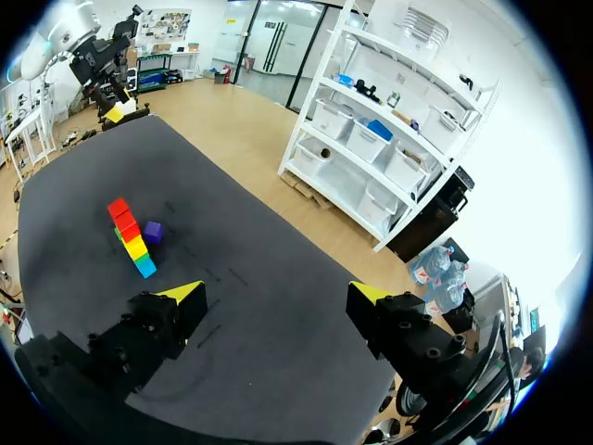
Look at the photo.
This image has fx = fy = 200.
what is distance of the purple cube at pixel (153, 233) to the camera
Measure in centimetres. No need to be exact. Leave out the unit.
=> 31
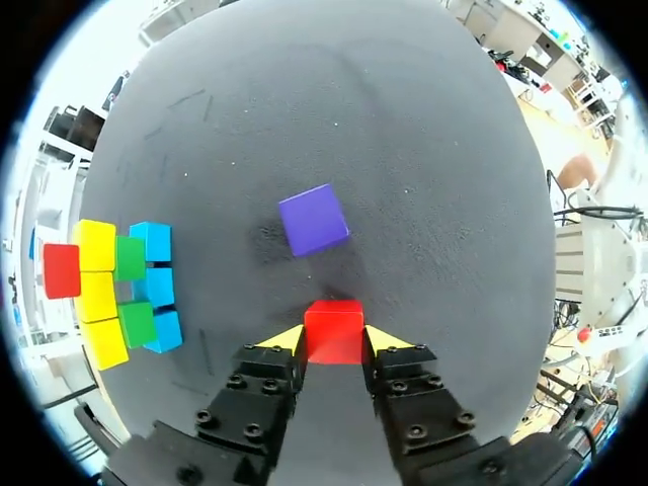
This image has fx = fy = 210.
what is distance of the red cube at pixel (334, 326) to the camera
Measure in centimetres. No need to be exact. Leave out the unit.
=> 10
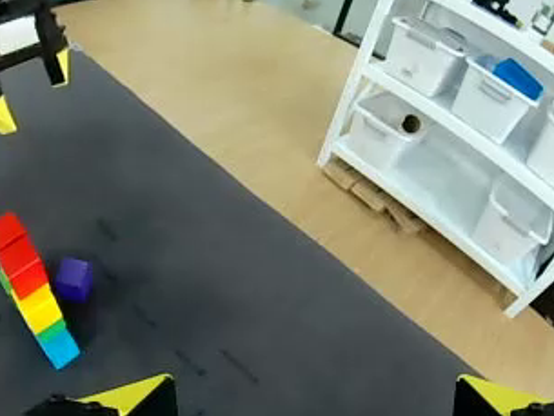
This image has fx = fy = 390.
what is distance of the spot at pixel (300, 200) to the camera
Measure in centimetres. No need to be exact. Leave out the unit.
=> 157
